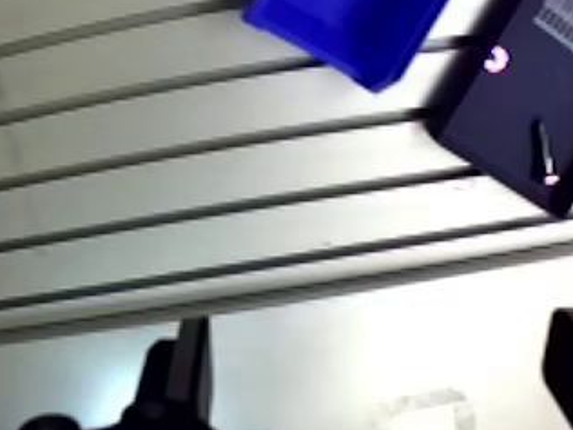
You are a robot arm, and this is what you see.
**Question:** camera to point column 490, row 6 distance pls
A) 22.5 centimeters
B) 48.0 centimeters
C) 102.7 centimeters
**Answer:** B

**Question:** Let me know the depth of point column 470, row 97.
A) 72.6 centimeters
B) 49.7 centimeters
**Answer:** B

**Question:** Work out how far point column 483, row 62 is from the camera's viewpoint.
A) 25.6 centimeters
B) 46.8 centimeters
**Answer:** B

